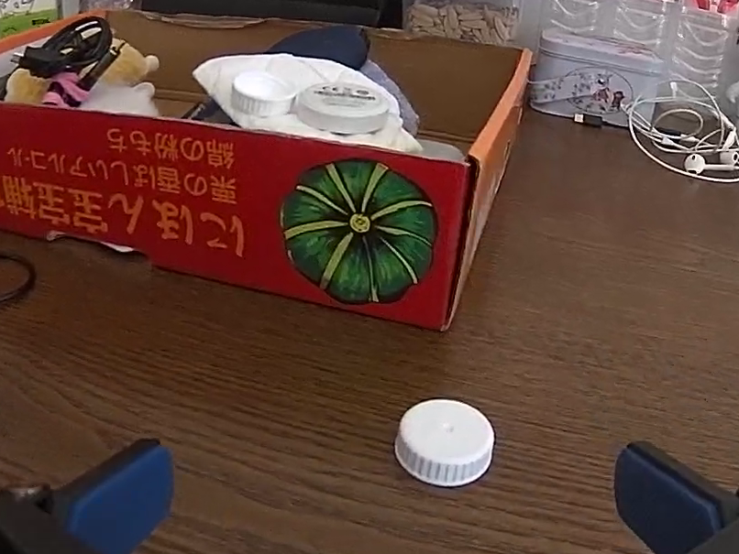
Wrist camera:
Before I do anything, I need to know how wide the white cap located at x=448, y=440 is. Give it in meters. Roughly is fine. Probably around 0.03 m.
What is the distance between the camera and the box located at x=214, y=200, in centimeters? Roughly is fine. Somewhere near 26 cm.
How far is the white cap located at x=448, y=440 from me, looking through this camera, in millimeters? Looks like 200 mm.
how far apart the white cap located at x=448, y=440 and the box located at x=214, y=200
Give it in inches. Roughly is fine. Best guess: 5 in.
